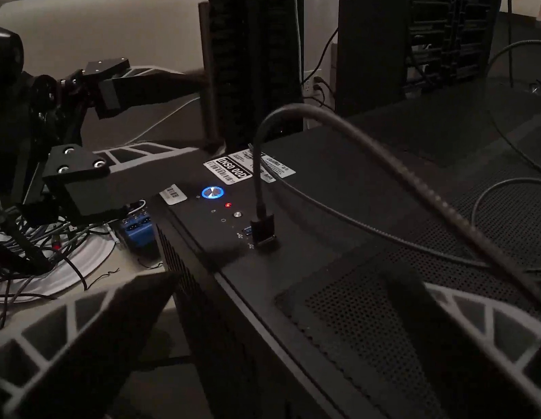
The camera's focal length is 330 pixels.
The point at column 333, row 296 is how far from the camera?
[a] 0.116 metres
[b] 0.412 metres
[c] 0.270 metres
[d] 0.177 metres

d

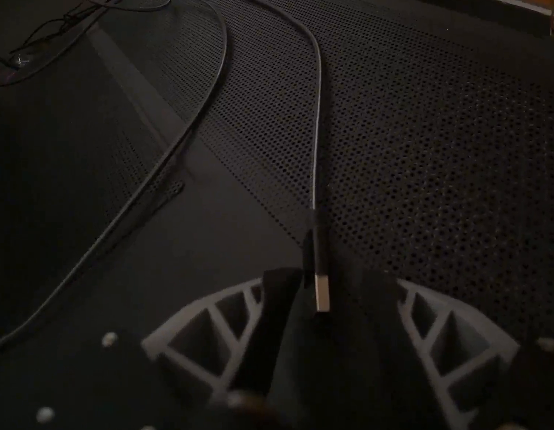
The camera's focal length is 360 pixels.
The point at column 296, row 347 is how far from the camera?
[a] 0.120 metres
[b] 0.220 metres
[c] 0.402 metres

a

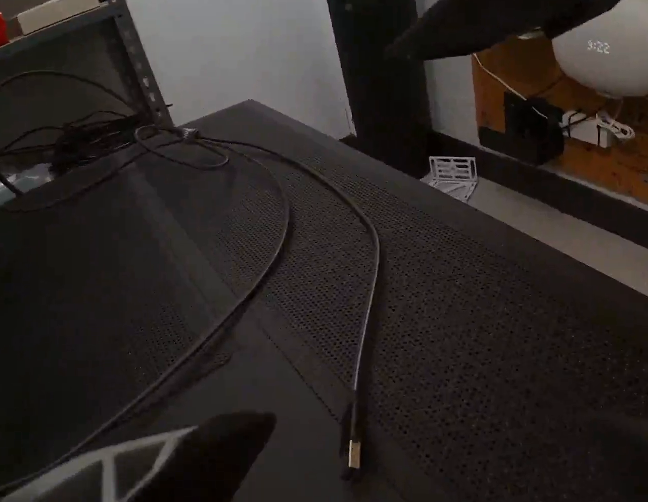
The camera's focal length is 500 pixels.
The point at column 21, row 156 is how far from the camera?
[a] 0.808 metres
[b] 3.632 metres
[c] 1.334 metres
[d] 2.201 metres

c

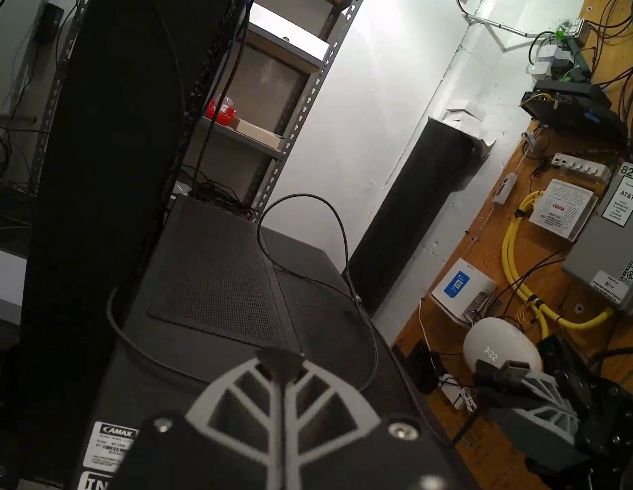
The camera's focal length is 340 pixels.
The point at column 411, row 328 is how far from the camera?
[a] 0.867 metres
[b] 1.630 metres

b

